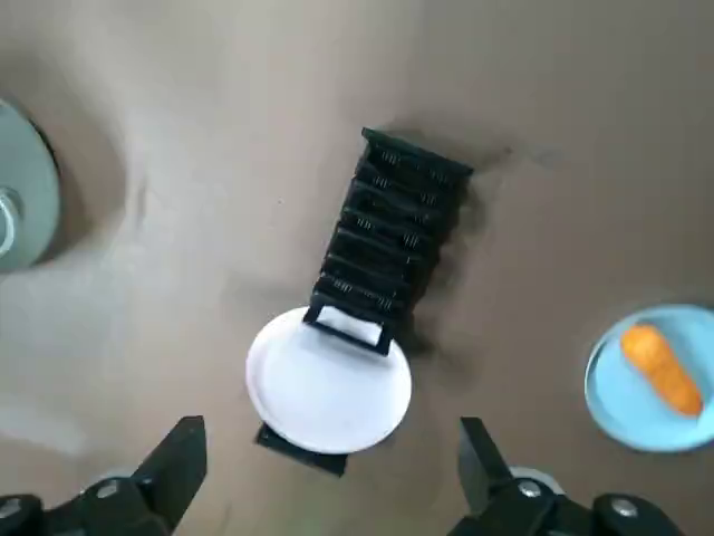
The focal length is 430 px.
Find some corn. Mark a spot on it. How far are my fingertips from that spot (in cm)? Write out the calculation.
Where the fingertips would meet: pixel (334, 421), depth ≈ 15.6 cm
Corn: pixel (659, 369), depth ≈ 50.1 cm
Ahead = object depth − fingertip depth = 50.1 − 15.6 = 34.5 cm
Right of the fingertips ≈ 36.1 cm
Down from the fingertips ≈ 6.1 cm
Straight-line distance = √(ahead² + right² + down²) = √(34.5² + 36.1² + 6.1²) = 50.3 cm
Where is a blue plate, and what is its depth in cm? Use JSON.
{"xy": [619, 398], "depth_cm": 53.6}
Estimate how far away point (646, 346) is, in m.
0.50
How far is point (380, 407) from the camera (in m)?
0.48
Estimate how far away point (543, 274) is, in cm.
51.7
